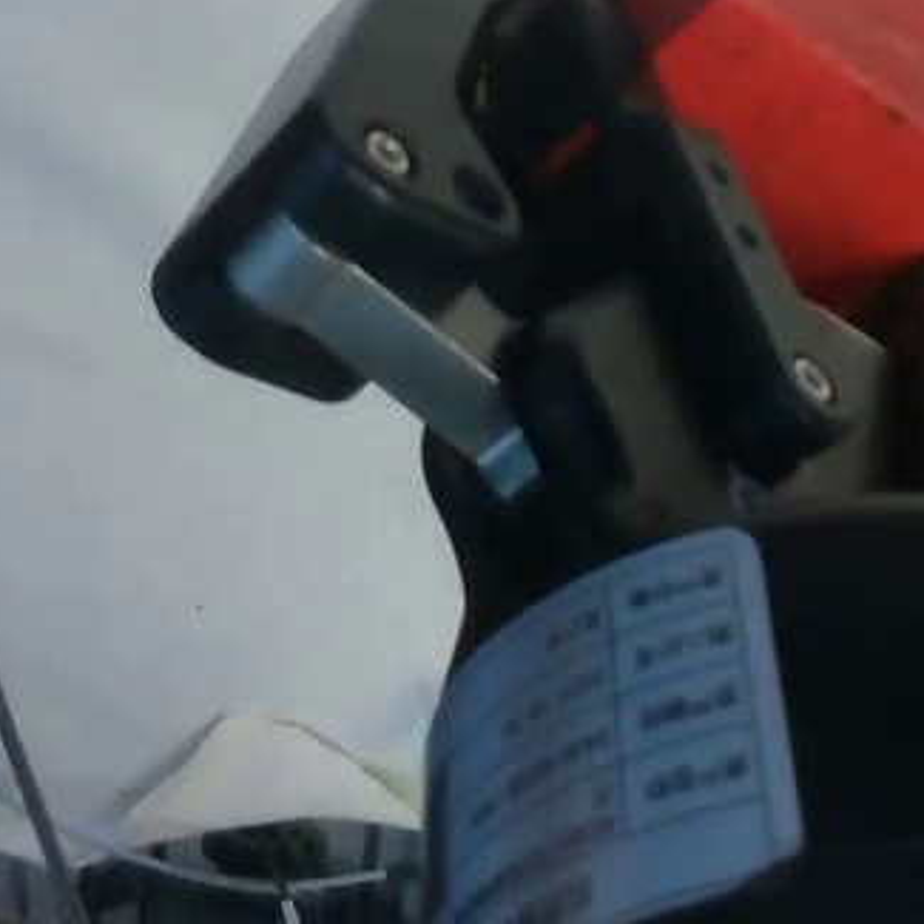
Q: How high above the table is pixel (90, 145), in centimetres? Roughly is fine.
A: 0
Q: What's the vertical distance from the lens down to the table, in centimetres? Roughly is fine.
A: 52
